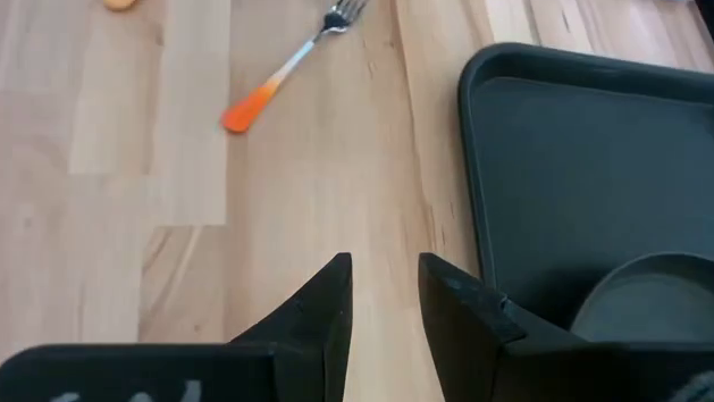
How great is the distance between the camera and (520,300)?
0.262m

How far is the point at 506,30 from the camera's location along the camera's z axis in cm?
34.9

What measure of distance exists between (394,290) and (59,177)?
0.217 m

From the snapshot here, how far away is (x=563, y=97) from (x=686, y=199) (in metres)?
0.146

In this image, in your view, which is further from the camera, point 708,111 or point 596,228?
point 708,111

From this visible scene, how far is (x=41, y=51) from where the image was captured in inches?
9.41

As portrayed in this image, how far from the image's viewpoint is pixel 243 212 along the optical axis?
9.28 inches

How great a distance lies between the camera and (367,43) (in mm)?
304

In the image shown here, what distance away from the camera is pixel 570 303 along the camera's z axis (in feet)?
0.891

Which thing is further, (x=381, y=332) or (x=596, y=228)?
(x=596, y=228)

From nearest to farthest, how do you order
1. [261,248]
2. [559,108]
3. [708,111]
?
[261,248] → [559,108] → [708,111]

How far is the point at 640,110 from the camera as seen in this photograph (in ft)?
1.169

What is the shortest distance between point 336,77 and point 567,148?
208mm

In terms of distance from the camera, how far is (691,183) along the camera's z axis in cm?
34.2

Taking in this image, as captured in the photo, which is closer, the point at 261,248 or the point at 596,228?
the point at 261,248

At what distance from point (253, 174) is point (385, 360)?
5.79 inches

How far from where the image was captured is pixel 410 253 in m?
0.255

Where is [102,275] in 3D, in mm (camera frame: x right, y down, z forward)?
(-144, 42, 206)

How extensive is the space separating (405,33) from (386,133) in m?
0.102

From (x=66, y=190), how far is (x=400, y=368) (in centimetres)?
22.9

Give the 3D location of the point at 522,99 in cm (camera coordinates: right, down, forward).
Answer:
(14.7, -9.0, 32.4)

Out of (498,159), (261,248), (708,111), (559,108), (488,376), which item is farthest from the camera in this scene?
(708,111)

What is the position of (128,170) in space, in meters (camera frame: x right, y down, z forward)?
(-0.142, -0.019, 0.227)
